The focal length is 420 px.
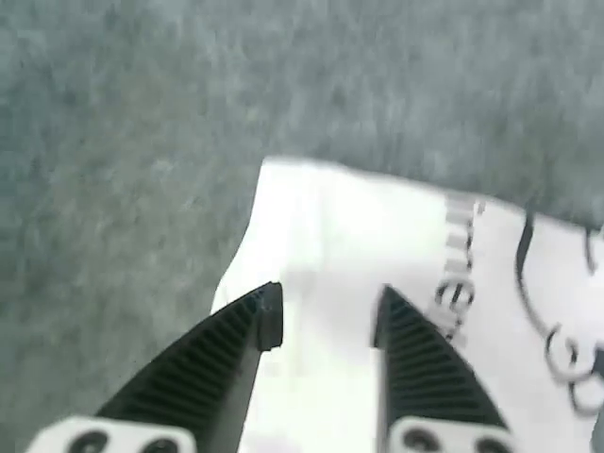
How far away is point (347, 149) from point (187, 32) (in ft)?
0.241

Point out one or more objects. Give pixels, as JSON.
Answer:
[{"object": "white shirt", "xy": [360, 245]}]

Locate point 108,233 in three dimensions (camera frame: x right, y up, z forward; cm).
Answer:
(-7.9, -0.3, 16.6)

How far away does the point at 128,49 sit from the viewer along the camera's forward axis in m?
0.156

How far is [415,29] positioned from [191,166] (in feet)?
0.333

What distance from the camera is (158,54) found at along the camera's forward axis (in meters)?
0.157

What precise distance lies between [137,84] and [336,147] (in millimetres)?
78

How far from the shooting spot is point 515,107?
0.172 metres

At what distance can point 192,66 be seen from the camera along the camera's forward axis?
6.25 inches

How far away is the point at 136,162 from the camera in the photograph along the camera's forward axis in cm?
16.2

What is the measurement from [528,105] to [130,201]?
0.163 metres

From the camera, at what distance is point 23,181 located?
160mm

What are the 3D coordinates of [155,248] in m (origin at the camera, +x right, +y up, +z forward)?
(-0.062, -0.009, 0.168)

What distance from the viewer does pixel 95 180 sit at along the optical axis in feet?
0.533

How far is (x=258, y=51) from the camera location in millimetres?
160

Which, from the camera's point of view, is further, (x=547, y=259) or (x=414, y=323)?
(x=547, y=259)

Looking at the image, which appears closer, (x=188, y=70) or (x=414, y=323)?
(x=414, y=323)
